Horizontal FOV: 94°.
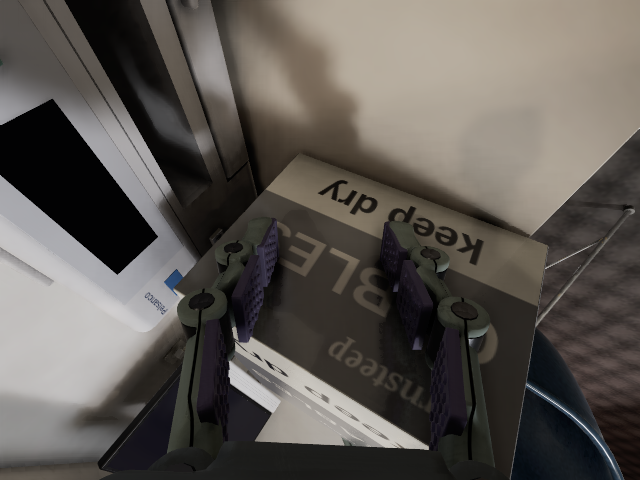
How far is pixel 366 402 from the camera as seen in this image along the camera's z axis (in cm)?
12.0

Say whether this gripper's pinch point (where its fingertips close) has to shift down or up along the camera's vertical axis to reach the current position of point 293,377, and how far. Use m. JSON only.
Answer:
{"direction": "down", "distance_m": 0.066}

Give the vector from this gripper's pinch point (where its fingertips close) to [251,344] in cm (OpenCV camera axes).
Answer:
(-3.9, 4.5, 1.0)

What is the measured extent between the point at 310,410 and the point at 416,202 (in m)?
0.212

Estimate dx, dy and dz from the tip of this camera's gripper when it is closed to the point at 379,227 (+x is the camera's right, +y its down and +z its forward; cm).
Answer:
(2.9, -1.5, 3.0)

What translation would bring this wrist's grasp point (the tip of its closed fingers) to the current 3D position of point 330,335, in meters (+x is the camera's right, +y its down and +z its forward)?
(0.000, 0.036, -0.004)

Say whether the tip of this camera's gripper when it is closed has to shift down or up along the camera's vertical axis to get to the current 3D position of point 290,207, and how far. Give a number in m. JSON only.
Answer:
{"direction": "up", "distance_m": 0.027}

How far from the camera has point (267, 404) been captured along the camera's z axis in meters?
1.181

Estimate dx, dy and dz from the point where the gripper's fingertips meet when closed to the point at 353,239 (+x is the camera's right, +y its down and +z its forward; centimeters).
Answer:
(1.3, -0.8, 2.6)

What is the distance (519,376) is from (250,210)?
0.154m

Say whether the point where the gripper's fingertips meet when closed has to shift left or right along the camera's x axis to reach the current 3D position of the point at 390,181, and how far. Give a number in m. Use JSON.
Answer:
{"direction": "right", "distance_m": 0.039}

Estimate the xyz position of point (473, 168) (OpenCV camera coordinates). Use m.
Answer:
(0.078, -0.036, 0.152)

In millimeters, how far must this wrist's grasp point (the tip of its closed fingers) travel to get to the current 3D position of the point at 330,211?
45

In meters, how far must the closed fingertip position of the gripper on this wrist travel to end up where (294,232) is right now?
0.037

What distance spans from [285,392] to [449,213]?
0.679 ft

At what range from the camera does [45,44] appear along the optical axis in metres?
0.102

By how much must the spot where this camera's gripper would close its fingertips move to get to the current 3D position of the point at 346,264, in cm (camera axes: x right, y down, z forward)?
(0.9, 0.5, 1.7)

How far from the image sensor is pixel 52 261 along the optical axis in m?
0.136

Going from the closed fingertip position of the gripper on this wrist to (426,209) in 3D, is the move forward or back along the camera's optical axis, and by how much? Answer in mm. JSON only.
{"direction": "forward", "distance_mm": 38}

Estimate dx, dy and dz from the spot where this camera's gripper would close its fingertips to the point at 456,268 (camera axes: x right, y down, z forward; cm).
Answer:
(6.5, 0.7, 1.5)
